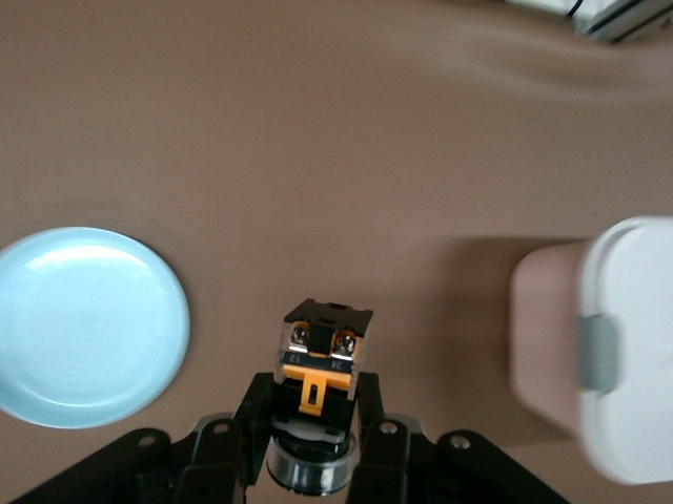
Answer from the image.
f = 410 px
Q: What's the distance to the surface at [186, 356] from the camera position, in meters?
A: around 0.410 meters
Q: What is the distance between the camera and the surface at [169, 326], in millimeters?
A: around 398 millimeters
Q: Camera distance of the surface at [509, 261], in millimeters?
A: around 499 millimeters
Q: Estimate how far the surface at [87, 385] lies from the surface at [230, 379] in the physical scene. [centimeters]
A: around 13.2 centimeters
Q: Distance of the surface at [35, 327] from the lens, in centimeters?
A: around 37.3 centimeters
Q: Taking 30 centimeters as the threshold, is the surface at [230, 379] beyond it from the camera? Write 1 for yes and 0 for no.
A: 1
